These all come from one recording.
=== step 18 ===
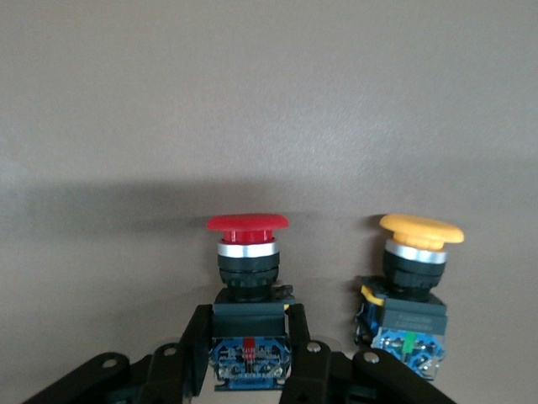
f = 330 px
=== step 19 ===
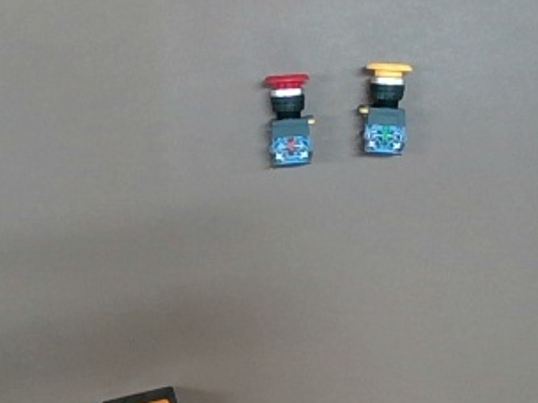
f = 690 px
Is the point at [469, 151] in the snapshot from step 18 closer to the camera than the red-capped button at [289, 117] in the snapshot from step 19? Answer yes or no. yes
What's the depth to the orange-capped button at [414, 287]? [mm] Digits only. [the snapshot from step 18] 158
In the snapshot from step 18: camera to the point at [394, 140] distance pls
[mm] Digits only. 177
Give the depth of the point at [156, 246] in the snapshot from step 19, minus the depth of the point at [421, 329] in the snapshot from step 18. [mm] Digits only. 474
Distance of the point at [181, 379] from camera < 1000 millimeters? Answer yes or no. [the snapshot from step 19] yes
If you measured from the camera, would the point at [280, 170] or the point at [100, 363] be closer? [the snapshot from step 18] point at [100, 363]
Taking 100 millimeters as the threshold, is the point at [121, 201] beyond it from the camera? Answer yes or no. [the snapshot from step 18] yes
